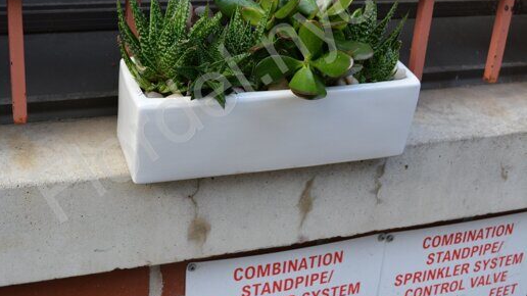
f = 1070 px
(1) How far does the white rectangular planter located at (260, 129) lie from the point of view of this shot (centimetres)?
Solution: 109.3 cm
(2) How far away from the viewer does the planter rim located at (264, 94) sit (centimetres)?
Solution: 107.7 cm
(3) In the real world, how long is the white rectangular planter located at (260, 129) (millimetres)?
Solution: 302 mm
